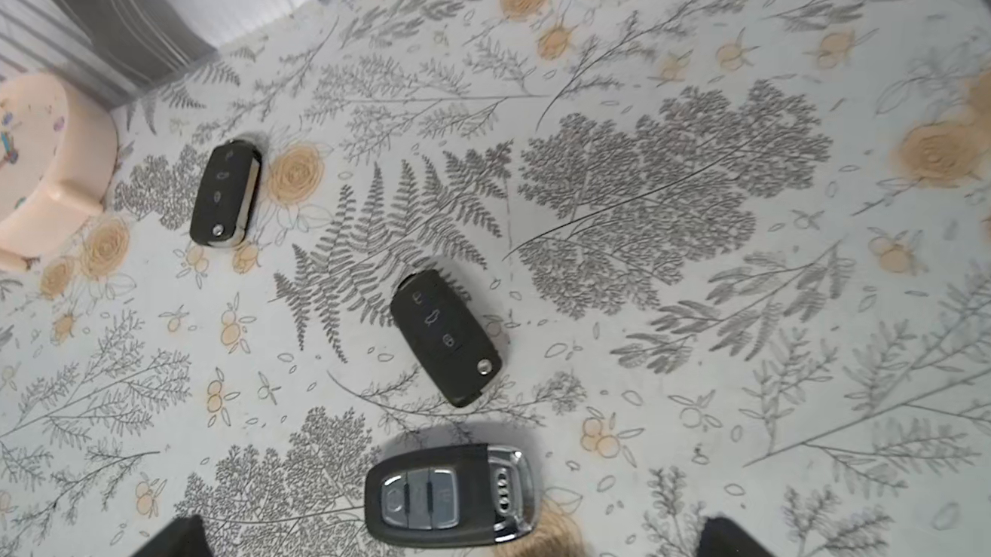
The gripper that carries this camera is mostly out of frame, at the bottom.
The distance from the fingertips to the peach clock is 41.5 centimeters.
The black flip car key near x=233, y=167 is located 27.9 centimeters from the end effector's fingertips.
